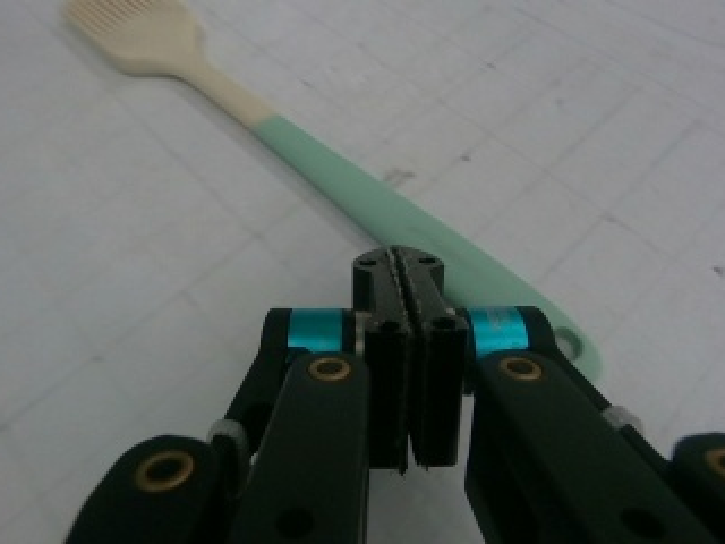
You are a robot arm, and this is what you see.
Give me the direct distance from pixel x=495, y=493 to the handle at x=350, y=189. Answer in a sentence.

A straight line from pixel x=495, y=493 to the handle at x=350, y=189 would be 89 mm long.

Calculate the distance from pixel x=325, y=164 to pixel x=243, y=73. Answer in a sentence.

Measured in 3D, the distance from pixel x=325, y=164 to pixel x=243, y=73 is 49 mm.

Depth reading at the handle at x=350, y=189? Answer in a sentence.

The photo places the handle at x=350, y=189 at a depth of 136 mm.

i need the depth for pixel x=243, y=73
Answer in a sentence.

In camera coordinates, pixel x=243, y=73 has a depth of 160 mm.

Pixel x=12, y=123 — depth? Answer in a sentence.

Along the camera's viewing axis, pixel x=12, y=123 is 150 mm out.

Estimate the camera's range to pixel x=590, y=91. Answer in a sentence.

The distance from the camera to pixel x=590, y=91 is 155 mm.

